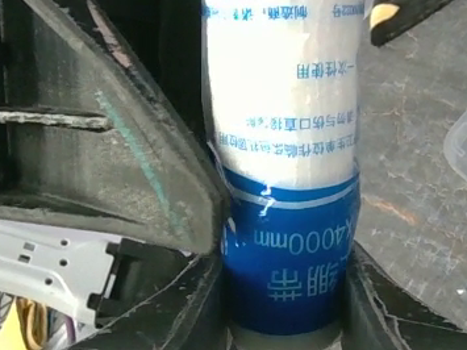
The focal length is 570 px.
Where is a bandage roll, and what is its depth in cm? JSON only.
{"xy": [282, 66], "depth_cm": 10.1}
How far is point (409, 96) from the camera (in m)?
0.551
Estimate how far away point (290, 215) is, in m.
0.110
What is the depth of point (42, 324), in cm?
78.7
